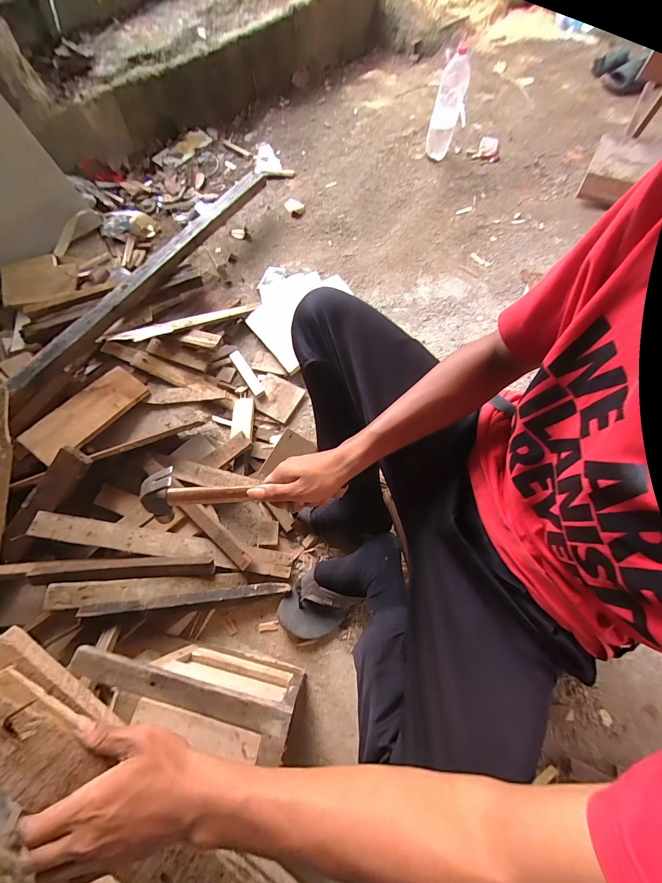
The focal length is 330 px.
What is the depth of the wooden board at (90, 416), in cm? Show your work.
Edge pixels: (32, 454), (137, 379)
Physical size ≈ 33.4 cm
Apparent size = √((137 - 32)² + (454 - 379)²) = 129 px
Distance from the camera = focal length × physical size / apparent size = 330 × 33.4 / 129 = 85.4 cm
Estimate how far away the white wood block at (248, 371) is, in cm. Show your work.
Edge pixels: (232, 351), (262, 395)
Physical size ≈ 15.6 cm
Apparent size = √((262 - 232)² + (395 - 351)²) = 53 px
Distance from the camera = focal length × physical size / apparent size = 330 × 15.6 / 53 = 97.1 cm
